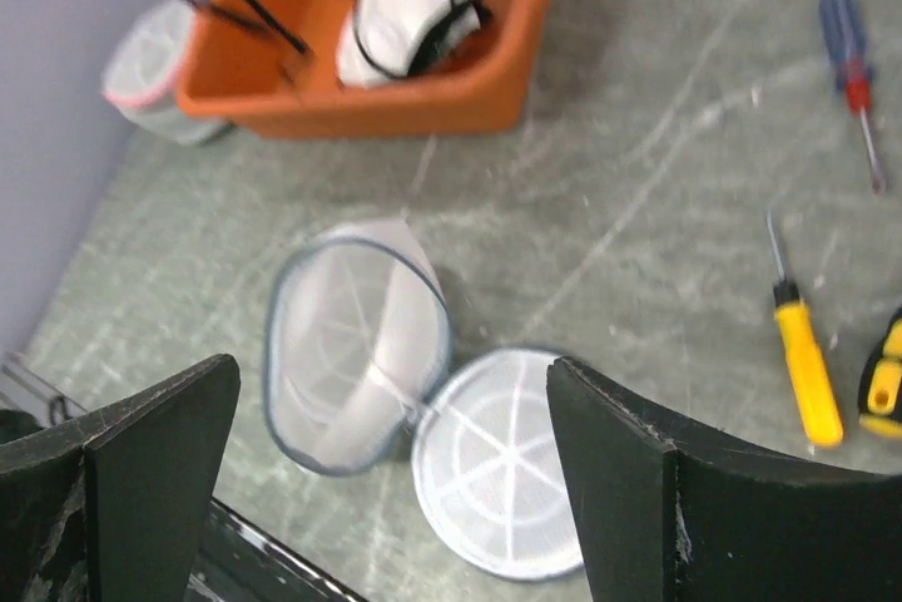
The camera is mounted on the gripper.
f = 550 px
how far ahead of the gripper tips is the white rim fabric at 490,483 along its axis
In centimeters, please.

6.3 centimeters

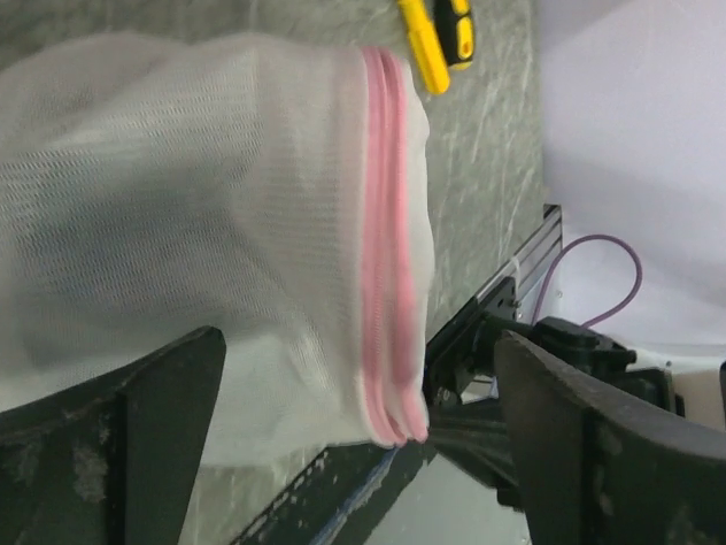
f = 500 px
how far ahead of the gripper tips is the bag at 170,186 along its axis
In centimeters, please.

1.9 centimeters

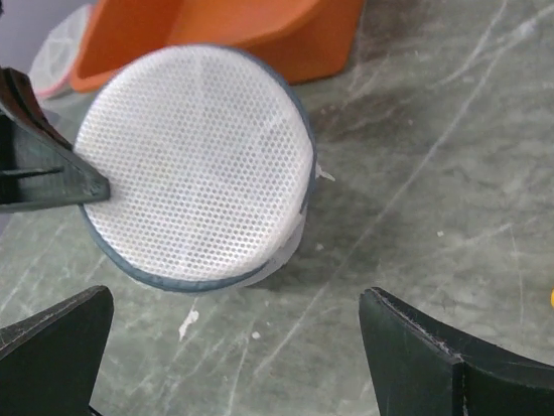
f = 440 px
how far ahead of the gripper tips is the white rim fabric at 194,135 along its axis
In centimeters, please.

14.8 centimeters

